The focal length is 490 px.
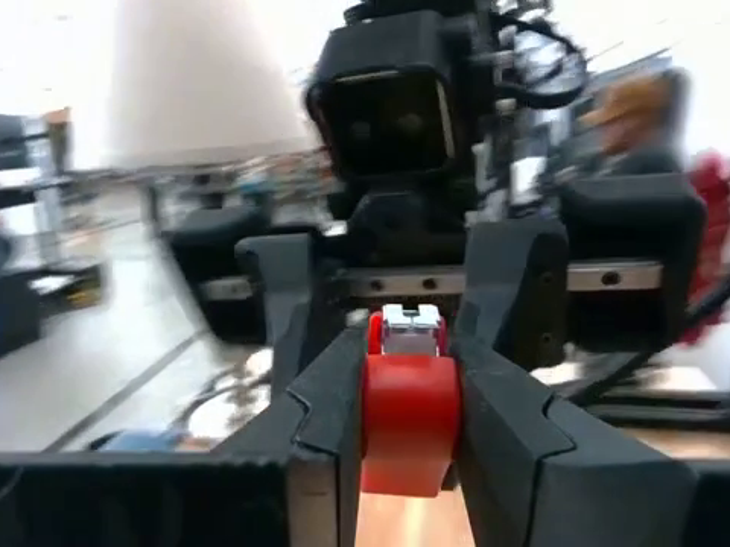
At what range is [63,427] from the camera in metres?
2.31

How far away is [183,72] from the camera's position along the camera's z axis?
0.47 metres

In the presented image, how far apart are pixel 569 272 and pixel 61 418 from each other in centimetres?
283.6

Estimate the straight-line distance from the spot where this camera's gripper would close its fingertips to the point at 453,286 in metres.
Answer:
0.07

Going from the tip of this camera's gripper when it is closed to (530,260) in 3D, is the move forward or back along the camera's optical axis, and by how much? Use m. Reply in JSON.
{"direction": "forward", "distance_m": 0.042}

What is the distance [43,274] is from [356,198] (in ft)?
16.32

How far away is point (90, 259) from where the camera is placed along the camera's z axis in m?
4.86

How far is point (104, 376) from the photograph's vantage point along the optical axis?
2.84 metres

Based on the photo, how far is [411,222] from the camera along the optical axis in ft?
0.59

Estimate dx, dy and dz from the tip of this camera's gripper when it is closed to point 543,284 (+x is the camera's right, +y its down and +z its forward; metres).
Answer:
(0.047, -0.017, 0.045)

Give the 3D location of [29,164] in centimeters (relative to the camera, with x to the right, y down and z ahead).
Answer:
(-241.7, -78.5, 349.8)

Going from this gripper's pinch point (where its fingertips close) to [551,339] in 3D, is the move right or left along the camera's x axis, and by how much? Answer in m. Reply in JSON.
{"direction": "right", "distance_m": 0.053}

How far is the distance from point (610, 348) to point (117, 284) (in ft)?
16.72

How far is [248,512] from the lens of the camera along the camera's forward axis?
0.04 meters

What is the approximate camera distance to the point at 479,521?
3.24 inches

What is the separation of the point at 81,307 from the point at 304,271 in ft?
15.04

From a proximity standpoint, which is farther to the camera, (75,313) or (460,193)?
(75,313)

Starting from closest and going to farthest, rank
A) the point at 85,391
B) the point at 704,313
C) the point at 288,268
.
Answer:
the point at 288,268 < the point at 704,313 < the point at 85,391

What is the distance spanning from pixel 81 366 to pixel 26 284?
0.77m

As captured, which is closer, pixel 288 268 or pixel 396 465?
pixel 396 465

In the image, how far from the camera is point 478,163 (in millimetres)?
181

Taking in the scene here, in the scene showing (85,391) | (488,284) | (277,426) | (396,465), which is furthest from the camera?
(85,391)

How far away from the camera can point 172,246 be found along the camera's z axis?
196 mm

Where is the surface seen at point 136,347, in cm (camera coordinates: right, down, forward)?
(-152.5, 49.1, 324.8)

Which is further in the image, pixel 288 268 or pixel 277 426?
pixel 288 268

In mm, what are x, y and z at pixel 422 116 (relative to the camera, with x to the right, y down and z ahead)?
(19, -52, 162)

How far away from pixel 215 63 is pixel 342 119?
14.62 inches
